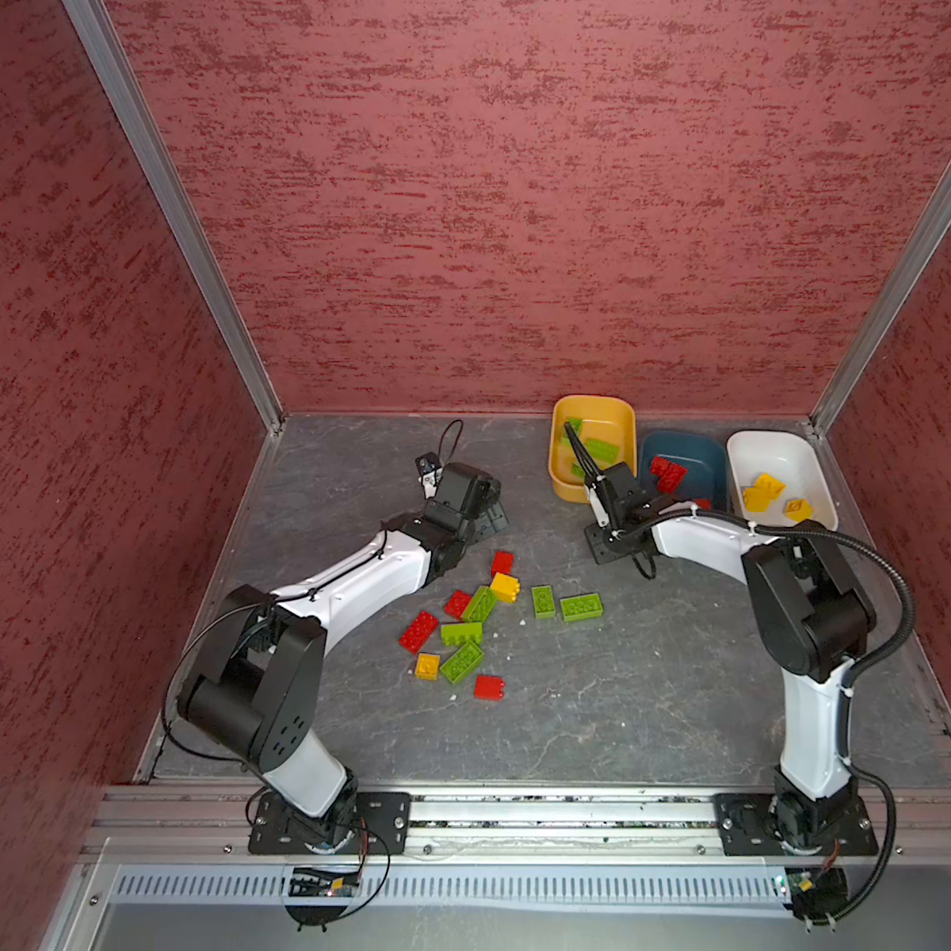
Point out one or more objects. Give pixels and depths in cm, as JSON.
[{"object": "small green lego brick", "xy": [544, 600], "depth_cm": 94.7}, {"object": "small orange lego brick", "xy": [427, 667], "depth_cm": 88.3}]
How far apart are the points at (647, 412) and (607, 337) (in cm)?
23.1
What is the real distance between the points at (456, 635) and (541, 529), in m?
0.260
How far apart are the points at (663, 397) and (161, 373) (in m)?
0.933
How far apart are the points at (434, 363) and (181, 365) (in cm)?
44.2
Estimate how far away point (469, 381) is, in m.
1.201
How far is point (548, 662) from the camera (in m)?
0.900
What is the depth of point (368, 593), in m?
0.554
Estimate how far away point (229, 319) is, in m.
1.052
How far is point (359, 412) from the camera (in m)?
1.272
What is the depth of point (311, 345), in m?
1.136
